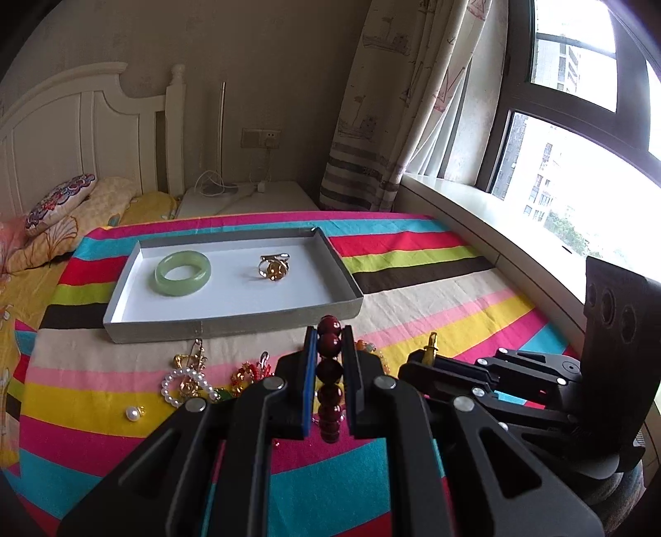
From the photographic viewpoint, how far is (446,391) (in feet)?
0.37

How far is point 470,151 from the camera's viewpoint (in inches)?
30.65

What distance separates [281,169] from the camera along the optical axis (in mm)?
1103

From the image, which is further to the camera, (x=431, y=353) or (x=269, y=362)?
(x=269, y=362)

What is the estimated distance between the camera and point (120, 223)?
66.8 cm

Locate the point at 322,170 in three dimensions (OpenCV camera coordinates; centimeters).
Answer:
(-3.4, -49.7, 117.6)

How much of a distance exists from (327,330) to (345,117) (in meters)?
0.92

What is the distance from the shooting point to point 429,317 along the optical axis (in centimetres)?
31.5

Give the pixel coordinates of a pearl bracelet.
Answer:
[182,384]

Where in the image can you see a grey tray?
(231,326)

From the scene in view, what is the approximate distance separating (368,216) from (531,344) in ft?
1.37

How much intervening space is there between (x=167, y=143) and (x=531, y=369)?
1.19 meters

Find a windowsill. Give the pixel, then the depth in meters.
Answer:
[477, 211], 0.544 meters

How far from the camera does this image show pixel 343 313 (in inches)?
11.04

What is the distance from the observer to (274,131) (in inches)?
38.72

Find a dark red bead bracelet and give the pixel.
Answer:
(329,372)

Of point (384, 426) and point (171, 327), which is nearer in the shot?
point (384, 426)

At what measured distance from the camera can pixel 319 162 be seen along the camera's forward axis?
114.5 cm

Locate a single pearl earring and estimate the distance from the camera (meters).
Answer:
(133, 413), 0.141 meters

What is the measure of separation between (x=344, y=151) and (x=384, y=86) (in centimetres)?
29.0

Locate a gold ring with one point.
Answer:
(273,266)

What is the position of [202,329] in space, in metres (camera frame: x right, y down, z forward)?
(-0.125, 0.056, 0.224)
